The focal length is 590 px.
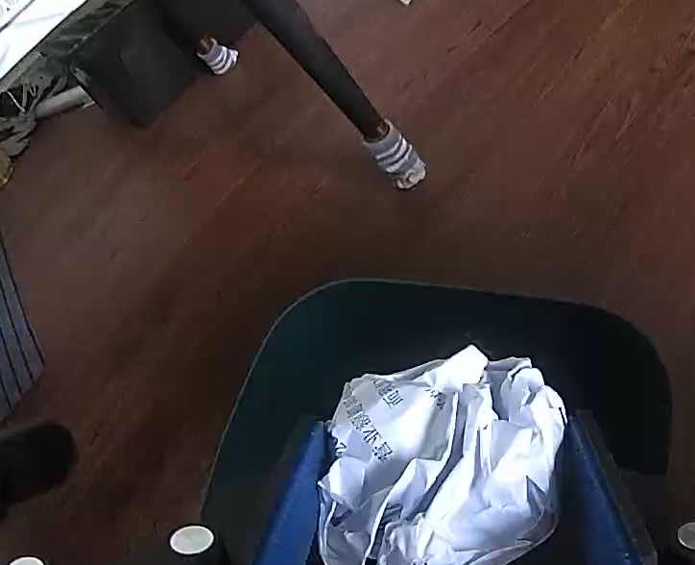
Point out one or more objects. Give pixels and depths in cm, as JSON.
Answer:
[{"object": "dark table leg", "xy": [302, 46], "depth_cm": 56.5}]

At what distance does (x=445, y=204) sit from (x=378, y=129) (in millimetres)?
123

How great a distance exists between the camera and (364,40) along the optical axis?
0.954 meters

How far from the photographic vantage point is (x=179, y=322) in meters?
0.773

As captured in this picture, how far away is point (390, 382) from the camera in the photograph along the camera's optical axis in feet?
0.394

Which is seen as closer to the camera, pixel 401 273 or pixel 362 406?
pixel 362 406

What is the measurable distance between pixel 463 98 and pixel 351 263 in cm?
29.2

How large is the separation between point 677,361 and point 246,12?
990 millimetres

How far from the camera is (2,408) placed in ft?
2.764

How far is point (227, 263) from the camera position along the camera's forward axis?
793mm

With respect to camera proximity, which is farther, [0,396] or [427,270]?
[0,396]

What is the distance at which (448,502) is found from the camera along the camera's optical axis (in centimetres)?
10.2

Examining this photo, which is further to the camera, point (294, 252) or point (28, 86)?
point (28, 86)

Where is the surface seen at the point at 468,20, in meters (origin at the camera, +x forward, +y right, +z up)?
(0.884, 0.188, 0.429)

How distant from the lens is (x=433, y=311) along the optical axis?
331 mm

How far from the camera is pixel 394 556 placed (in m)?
0.101

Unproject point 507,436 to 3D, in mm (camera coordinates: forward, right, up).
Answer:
(105, 29, -29)

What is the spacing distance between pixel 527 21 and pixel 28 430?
35.80 inches
